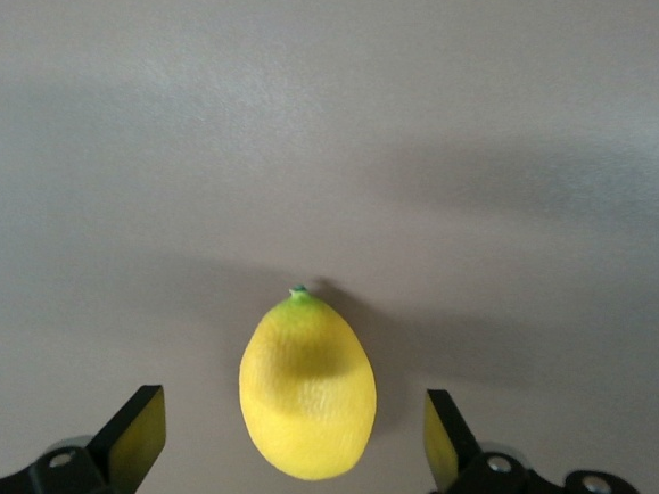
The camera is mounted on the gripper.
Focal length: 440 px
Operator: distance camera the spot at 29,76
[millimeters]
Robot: around 232 mm
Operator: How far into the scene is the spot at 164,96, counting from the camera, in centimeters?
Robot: around 22.4 cm
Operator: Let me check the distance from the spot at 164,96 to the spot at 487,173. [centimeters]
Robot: around 16.6 cm
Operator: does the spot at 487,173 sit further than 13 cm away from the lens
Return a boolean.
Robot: true
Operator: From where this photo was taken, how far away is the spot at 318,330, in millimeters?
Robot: around 197 mm
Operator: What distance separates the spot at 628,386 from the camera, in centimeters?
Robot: around 22.2 cm
